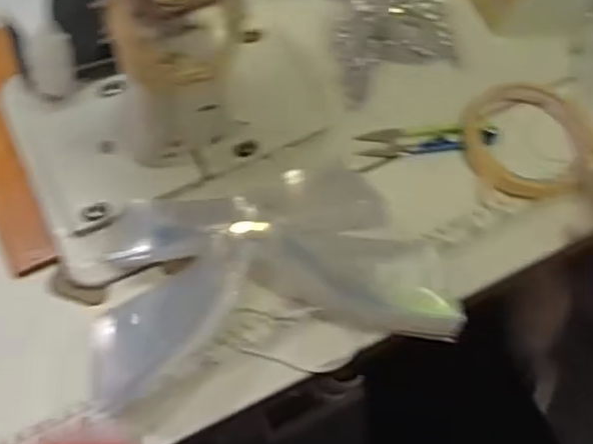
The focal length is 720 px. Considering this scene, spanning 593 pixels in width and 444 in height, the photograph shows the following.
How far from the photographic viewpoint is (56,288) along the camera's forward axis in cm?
48.0

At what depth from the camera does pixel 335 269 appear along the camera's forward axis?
485 millimetres

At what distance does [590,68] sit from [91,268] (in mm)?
402

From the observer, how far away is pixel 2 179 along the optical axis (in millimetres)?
501

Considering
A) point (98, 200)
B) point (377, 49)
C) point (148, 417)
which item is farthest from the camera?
point (377, 49)

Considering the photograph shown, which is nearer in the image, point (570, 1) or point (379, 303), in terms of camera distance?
point (379, 303)

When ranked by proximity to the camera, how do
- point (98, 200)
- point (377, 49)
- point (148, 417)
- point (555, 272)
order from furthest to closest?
point (555, 272) → point (377, 49) → point (98, 200) → point (148, 417)

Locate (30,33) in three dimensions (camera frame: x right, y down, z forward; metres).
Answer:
(-0.169, -0.120, 0.449)

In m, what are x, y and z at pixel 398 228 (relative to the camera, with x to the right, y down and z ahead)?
(0.071, 0.004, 0.501)

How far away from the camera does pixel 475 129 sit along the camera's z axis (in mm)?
521

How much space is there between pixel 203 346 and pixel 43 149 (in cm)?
18.1

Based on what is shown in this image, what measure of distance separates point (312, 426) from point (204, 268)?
665mm

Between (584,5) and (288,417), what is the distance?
0.735 m

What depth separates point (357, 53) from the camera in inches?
21.19

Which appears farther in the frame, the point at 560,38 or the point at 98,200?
the point at 560,38

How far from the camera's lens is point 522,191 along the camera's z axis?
0.506m

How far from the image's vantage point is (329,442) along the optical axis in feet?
3.478

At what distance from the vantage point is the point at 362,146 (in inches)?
20.60

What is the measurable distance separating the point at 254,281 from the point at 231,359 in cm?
5.3

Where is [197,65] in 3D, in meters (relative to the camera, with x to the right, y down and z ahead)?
(-0.056, -0.089, 0.405)

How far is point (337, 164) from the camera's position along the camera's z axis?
51.6cm

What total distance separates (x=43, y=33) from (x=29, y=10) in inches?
0.67

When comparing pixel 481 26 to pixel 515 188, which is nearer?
pixel 515 188
